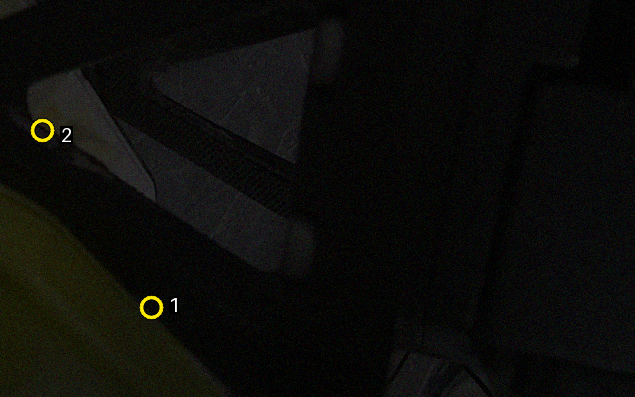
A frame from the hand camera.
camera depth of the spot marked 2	3.0 inches
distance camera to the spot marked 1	2.9 inches
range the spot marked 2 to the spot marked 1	1.2 inches
